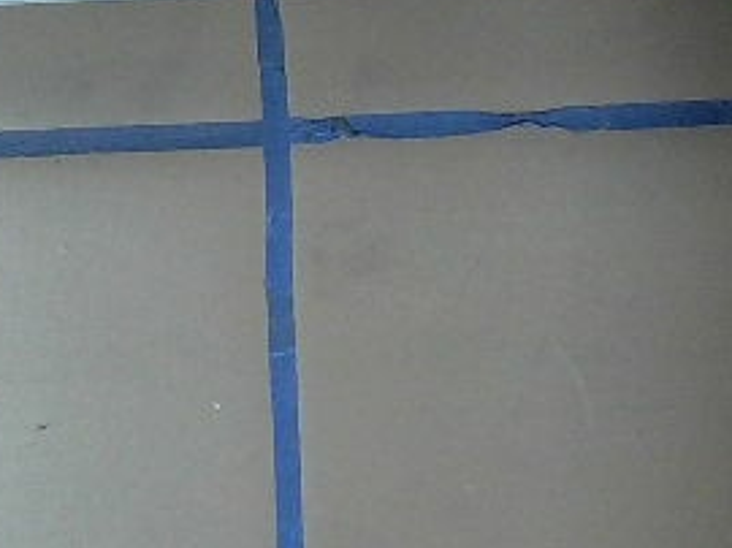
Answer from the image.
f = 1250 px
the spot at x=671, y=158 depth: 19.5 in
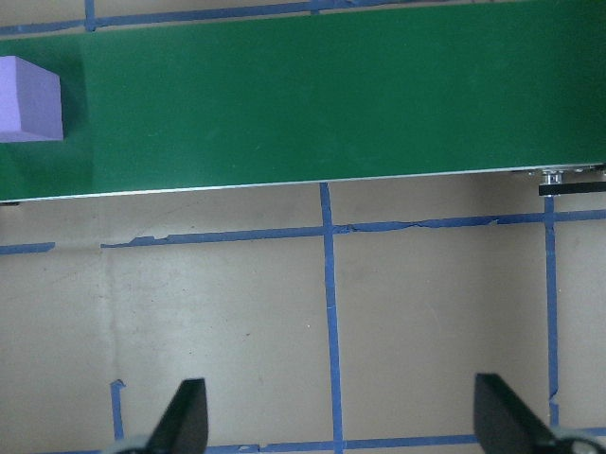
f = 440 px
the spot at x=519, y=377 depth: 19.0 in
